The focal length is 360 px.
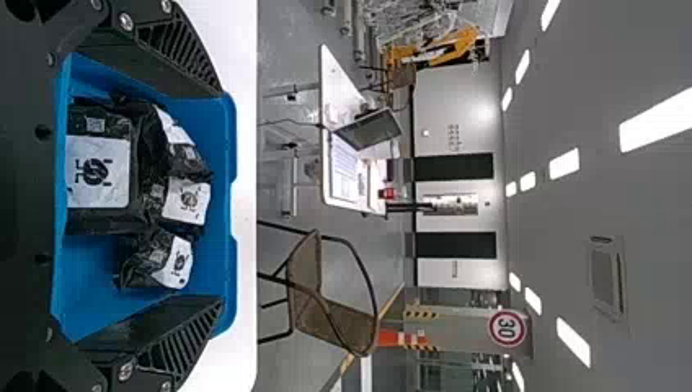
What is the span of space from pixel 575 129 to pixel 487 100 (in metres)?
3.98

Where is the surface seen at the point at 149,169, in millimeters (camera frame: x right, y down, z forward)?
(-230, -29, 401)

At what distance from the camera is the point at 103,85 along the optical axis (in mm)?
383

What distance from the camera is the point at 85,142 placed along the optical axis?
32.6 cm

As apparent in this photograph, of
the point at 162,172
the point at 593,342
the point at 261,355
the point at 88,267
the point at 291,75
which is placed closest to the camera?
the point at 88,267

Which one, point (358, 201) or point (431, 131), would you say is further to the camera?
point (431, 131)

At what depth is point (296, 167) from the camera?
251.5 cm

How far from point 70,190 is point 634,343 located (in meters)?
4.29

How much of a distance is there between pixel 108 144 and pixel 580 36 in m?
5.29

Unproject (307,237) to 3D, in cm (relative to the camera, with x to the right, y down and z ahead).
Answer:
(-22.0, 21.7, 177.6)

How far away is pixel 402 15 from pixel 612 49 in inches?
108.81

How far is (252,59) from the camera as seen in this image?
0.70 meters

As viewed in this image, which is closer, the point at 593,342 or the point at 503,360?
the point at 593,342

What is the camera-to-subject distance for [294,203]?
2.49 metres

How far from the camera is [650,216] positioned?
293.2 cm

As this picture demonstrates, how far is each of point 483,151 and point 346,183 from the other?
7.72 m

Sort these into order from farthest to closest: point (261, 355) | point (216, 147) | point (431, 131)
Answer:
point (431, 131) → point (261, 355) → point (216, 147)

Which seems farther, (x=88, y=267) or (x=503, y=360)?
(x=503, y=360)

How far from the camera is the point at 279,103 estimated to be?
251.2cm

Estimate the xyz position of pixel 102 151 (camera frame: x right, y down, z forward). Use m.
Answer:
(-0.236, -0.041, 0.332)

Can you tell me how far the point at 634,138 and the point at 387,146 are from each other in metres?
2.59

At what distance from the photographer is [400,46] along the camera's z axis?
6156 millimetres

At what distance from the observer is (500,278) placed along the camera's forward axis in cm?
900.7
